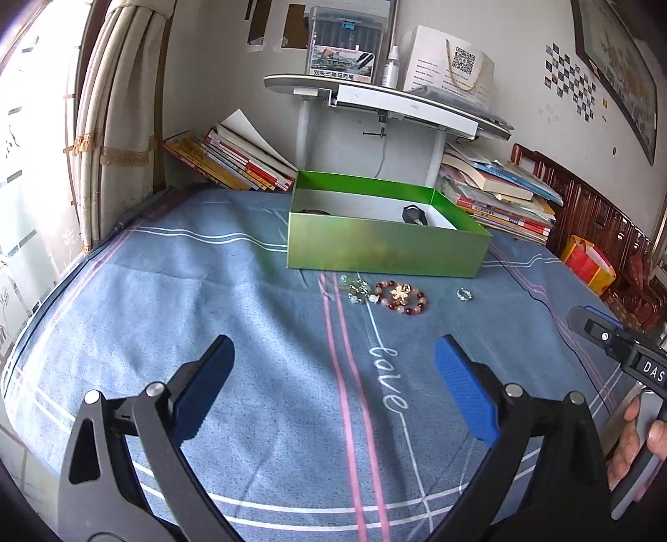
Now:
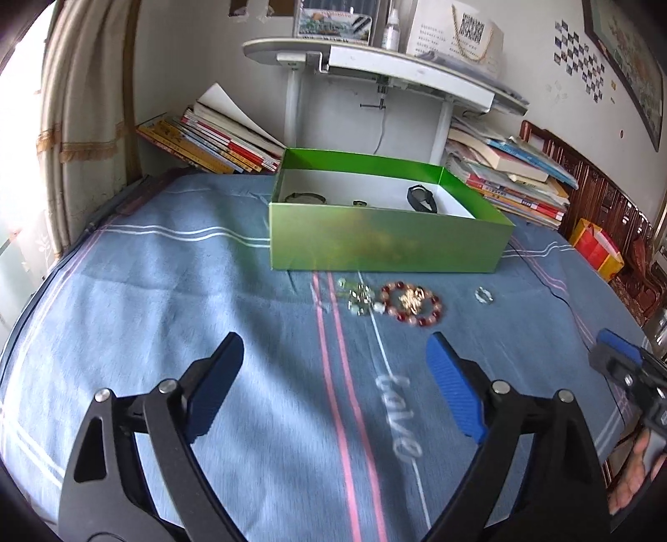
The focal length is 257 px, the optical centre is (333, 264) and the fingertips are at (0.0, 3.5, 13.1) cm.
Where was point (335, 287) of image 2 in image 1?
[338, 282]
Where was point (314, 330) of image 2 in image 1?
[321, 312]
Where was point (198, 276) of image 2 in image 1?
[225, 270]
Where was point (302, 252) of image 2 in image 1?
[313, 254]
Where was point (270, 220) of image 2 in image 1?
[289, 227]
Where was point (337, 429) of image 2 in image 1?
[339, 384]
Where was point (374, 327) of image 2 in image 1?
[369, 312]
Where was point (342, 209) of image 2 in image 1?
[348, 220]
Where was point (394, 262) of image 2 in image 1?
[389, 266]
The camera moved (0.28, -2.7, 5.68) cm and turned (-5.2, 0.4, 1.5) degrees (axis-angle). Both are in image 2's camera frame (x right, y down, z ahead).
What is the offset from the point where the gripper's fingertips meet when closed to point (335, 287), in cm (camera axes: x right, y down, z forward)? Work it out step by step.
In image 1: (338, 282)
Lens distortion: small
With the camera's turn undone = (338, 282) rotated by (5.2, -0.4, -1.5) degrees = (336, 259)
Shift in y = 259 − 287 = -28 px
Pixels from centre = 259 − 264 = -5 px
Depth = (focal length × move down − pixels from centre × move ahead) / shift = (257 × (-2.7) − (-5) × 5.68) / (-28) = (-693.9 − (-28.4)) / (-28) = -665.5 / (-28) = 23.8 cm
Right of the camera = (x − centre x) × depth / focal length = (335 − 333) × 23.8 / 257 = 0.2 cm
Down from the camera = (y − centre y) × depth / focal length = (287 − 264) × 23.8 / 257 = 2.1 cm
Offset = (right, down, depth) − fingertips = (0.2, 2.1, 23.8) − (0.0, 3.5, 13.1) = (0.2, -1.4, 10.7) cm
Between the fingers? no
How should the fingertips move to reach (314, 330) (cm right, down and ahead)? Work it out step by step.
In image 1: (321, 312)
Lens distortion: small
With the camera's turn undone = (321, 312) rotated by (5.2, -0.4, -1.5) degrees = (320, 289)
Shift in y = 289 − 330 = -41 px
Pixels from centre = 289 − 264 = 25 px
Depth = (focal length × move down − pixels from centre × move ahead) / shift = (257 × (-2.7) − 25 × 5.68) / (-41) = (-693.9 − 142) / (-41) = -835.9 / (-41) = 20.4 cm
Right of the camera ≈ -1.6 cm
Down from the camera ≈ 5.4 cm
Offset = (right, down, depth) − fingertips = (-1.6, 5.4, 20.4) − (0.0, 3.5, 13.1) = (-1.6, 1.9, 7.3) cm
Between the fingers? no
